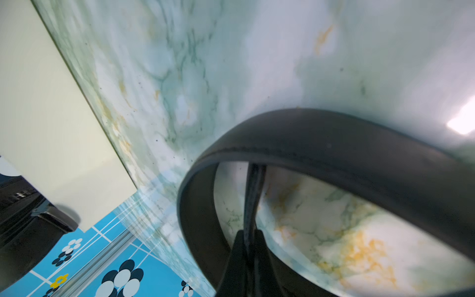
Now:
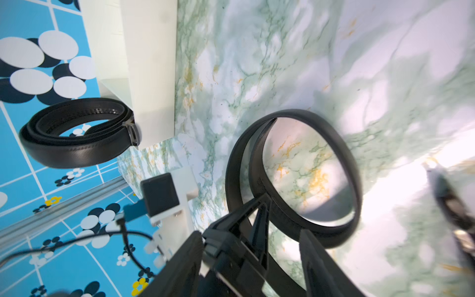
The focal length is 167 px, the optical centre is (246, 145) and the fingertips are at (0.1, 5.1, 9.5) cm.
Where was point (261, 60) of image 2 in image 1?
[166, 39]
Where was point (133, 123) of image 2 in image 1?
[50, 206]
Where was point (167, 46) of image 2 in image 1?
[62, 81]
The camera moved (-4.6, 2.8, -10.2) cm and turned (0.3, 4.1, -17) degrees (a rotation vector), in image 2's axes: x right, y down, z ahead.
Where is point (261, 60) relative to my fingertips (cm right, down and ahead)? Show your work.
Match in image 1: (166, 39)
Lens distortion: small
Corrected for the turn = (166, 39) rotated by (-0.3, -4.1, 17) degrees = (187, 16)
Parallax in x = 187 - 261 = -74 px
Pixels from centre = 187 - 246 = -59 px
Depth = (focal length × move right - pixels from centre × move ahead) / parallax = (167 × (-4.6) - (-59) × (-10.2)) / (-74) = (-768.2 - 601.8) / (-74) = -1370 / (-74) = 18.5 cm
Right of the camera ≈ 1.7 cm
Down from the camera ≈ -8.8 cm
Offset = (right, down, depth) - fingertips = (1.7, -8.8, 18.5) - (0.1, 5.1, 9.5) = (1.6, -13.9, 9.0) cm
Between the fingers? no
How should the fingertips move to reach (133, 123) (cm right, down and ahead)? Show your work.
Match in image 1: (50, 206)
Lens distortion: small
Corrected for the turn = (50, 206) rotated by (-0.3, -4.1, 17) degrees = (8, 145)
Parallax in x = 8 - 133 = -125 px
Pixels from centre = 8 - 246 = -238 px
Depth = (focal length × move right - pixels from centre × move ahead) / parallax = (167 × (-4.6) - (-238) × (-10.2)) / (-125) = (-768.2 - 2427.6) / (-125) = -3195.8 / (-125) = 25.6 cm
Right of the camera ≈ -17.6 cm
Down from the camera ≈ -3.2 cm
Offset = (right, down, depth) - fingertips = (-17.6, -3.2, 25.6) - (0.1, 5.1, 9.5) = (-17.7, -8.3, 16.1) cm
Between the fingers? no
